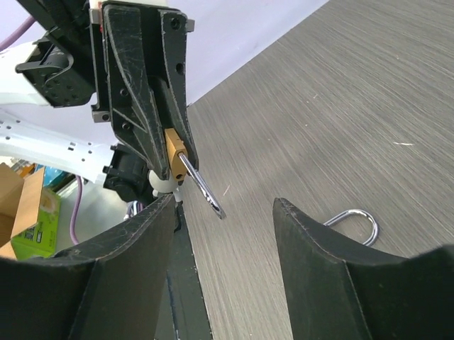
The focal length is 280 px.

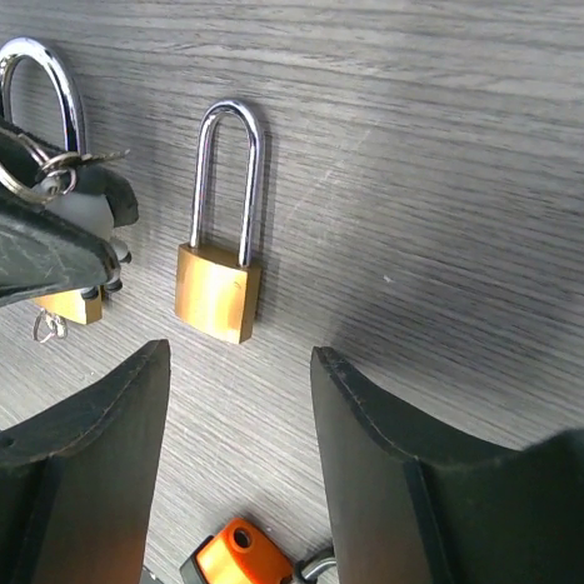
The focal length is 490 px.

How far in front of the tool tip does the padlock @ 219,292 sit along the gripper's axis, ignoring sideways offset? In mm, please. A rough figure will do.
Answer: 19 mm along the approach axis.
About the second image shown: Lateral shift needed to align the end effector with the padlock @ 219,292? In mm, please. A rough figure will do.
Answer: About 6 mm to the left, I think.
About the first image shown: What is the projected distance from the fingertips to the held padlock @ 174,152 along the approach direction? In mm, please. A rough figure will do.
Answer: Estimated 46 mm.
